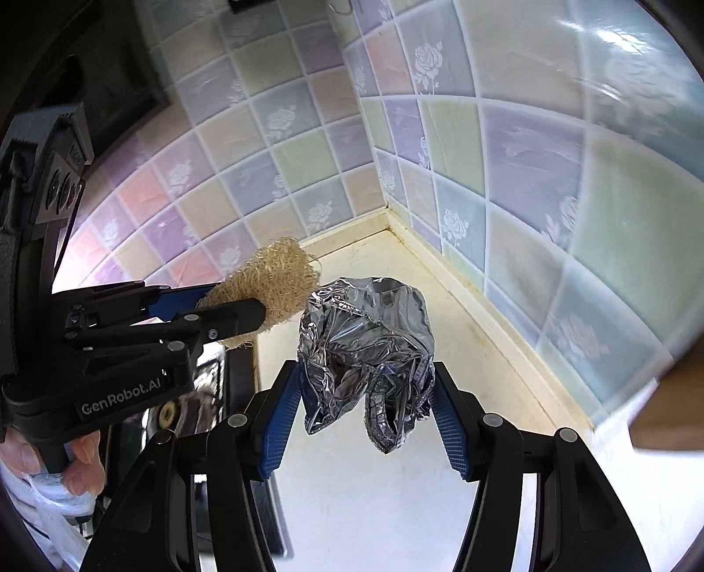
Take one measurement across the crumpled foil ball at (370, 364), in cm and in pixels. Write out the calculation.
Physical size ≈ 4.8 cm
Edges: (302, 366), (433, 364)
Size in pixels = sqrt((433 - 302)^2 + (366 - 364)^2) = 131 px
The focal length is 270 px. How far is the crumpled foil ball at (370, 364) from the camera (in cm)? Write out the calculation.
Distance = focal length * physical size / size in pixels = 270 * 4.8 / 131 = 9.9 cm
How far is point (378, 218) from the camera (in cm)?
47.9
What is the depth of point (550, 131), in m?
0.116
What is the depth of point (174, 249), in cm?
39.9
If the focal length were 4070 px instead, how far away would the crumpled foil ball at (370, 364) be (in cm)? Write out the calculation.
Distance = focal length * physical size / size in pixels = 4070 * 4.8 / 131 = 149.1 cm
